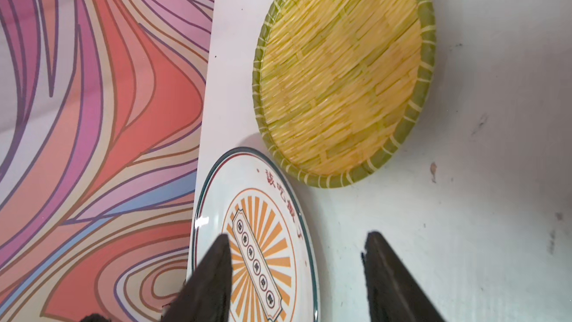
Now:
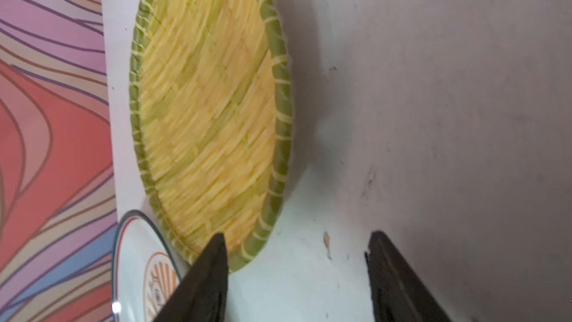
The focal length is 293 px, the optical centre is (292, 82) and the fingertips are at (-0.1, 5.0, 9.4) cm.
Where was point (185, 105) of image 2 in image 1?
[307, 68]
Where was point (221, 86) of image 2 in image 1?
[349, 53]
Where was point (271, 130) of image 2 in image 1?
[408, 78]
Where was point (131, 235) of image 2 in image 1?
[227, 170]
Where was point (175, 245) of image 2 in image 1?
[288, 169]
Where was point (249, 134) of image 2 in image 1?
[378, 86]
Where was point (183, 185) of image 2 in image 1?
[297, 128]
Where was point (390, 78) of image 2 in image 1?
[510, 52]
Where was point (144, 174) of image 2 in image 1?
[259, 117]
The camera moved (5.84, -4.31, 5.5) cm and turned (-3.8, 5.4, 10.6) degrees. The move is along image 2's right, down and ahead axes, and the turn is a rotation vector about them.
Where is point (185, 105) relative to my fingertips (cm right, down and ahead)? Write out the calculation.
Match in image 1: (307, 68)
Lens distortion: small
Without the rotation = (307, 68) rotated by (3.8, -5.4, -10.6) degrees = (275, 49)
Parallax in x = 275 - 185 = 90 px
Pixels from centre = 275 - 292 = -17 px
Depth = (focal length * move right - pixels from centre * move ahead) / parallax = (293 * 5.84 - (-17) * 5.5) / 90 = (1711.12 - (-93.5)) / 90 = 1804.62 / 90 = 20.1 cm
Right of the camera = (x - centre x) * depth / focal length = (185 - 292) * 20.1 / 293 = -7.3 cm
Down from the camera = (y - centre y) * depth / focal length = (105 - 82) * 20.1 / 293 = 1.6 cm
From the fingertips = (right, down, depth) - fingertips = (-7.3, 1.6, 20.1) - (-0.1, 5.0, 9.4) = (-7.2, -3.4, 10.7) cm
Would the fingertips close on that exact spot? no
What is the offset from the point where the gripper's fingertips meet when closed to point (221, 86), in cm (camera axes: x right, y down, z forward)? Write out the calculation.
Match in image 1: (349, 53)
Lens distortion: small
Without the rotation = (349, 53) rotated by (3.8, -5.4, -10.6) degrees = (313, 26)
Parallax in x = 313 - 221 = 92 px
Pixels from centre = 313 - 292 = 21 px
Depth = (focal length * move right - pixels from centre * move ahead) / parallax = (293 * 5.84 - 21 * 5.5) / 92 = (1711.12 - 115.5) / 92 = 1595.62 / 92 = 17.3 cm
Right of the camera = (x - centre x) * depth / focal length = (221 - 292) * 17.3 / 293 = -4.2 cm
Down from the camera = (y - centre y) * depth / focal length = (86 - 82) * 17.3 / 293 = 0.2 cm
From the fingertips = (right, down, depth) - fingertips = (-4.2, 0.2, 17.3) - (-0.1, 5.0, 9.4) = (-4.1, -4.8, 7.9) cm
Would the fingertips close on that exact spot? no
